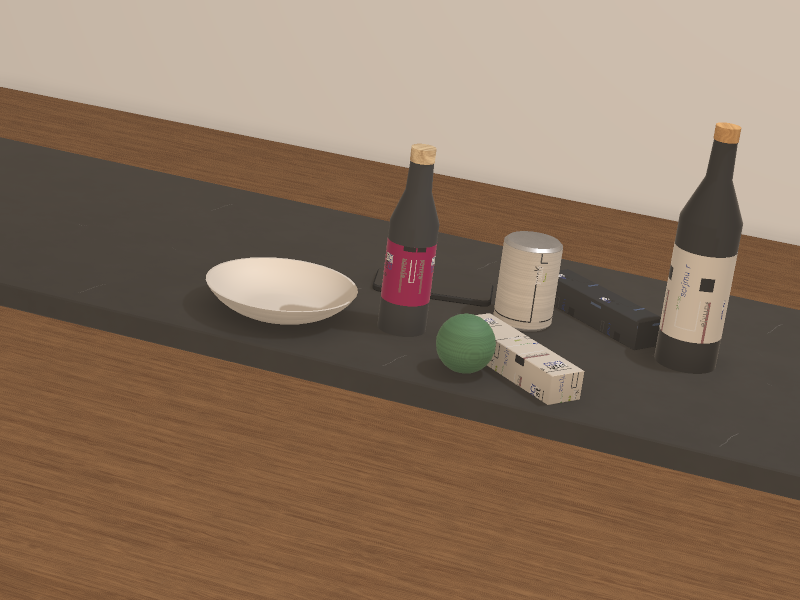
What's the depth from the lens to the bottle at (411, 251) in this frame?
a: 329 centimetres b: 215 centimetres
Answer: b
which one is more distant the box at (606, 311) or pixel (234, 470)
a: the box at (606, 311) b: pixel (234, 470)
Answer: b
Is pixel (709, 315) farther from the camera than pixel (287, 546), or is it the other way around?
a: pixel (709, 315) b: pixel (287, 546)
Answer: b
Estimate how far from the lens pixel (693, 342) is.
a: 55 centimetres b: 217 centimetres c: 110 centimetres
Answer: b
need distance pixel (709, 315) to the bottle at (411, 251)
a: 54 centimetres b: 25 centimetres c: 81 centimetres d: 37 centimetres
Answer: d
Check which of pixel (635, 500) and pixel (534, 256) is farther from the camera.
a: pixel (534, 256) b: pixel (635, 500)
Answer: b
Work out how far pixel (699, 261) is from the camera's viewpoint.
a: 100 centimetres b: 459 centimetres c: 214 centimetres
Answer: c
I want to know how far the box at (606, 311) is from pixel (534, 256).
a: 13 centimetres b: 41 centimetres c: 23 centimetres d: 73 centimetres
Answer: a
